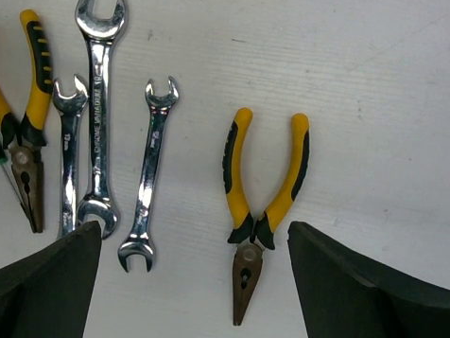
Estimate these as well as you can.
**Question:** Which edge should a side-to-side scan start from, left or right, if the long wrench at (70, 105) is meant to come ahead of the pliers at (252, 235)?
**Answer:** left

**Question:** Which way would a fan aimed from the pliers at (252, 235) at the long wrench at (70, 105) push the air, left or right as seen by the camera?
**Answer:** left

